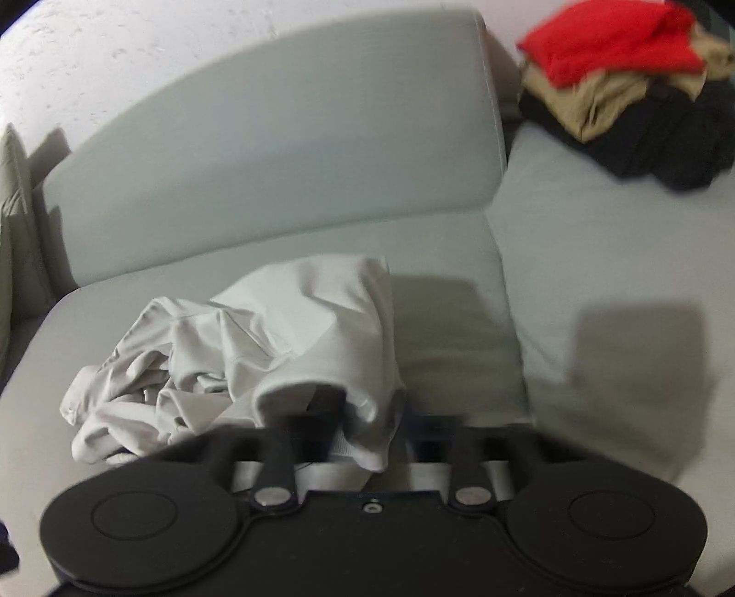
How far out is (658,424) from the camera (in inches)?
4.82

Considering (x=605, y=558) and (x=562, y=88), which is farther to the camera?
(x=562, y=88)

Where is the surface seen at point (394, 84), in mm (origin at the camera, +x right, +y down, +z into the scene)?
(18, -247, 296)

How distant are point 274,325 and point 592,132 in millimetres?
285

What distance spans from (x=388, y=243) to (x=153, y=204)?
0.357 m

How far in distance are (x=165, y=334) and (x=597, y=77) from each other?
1.404 feet

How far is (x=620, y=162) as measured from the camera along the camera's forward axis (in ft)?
0.665

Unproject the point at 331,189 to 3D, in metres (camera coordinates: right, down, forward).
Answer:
(-0.050, -0.147, 0.358)

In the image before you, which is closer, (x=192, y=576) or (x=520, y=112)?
(x=192, y=576)

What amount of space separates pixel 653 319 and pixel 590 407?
0.207 feet

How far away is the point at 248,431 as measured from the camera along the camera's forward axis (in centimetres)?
8.2

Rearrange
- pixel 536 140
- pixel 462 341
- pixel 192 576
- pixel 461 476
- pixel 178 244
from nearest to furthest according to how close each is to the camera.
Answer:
1. pixel 192 576
2. pixel 461 476
3. pixel 462 341
4. pixel 536 140
5. pixel 178 244

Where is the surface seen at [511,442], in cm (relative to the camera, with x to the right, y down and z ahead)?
(3.3, 3.0, 7.7)

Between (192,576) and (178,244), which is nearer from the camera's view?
(192,576)

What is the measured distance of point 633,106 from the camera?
6.81 inches

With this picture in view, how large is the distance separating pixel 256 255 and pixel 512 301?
10.39 inches

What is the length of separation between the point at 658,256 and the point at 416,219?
9.16 inches

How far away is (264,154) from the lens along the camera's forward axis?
349mm

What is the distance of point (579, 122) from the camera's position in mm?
214

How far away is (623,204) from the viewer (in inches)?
7.89

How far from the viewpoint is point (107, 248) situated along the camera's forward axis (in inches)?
17.67

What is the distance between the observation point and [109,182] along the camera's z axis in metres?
0.394

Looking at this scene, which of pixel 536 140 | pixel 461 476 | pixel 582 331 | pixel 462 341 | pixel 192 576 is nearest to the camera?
pixel 192 576
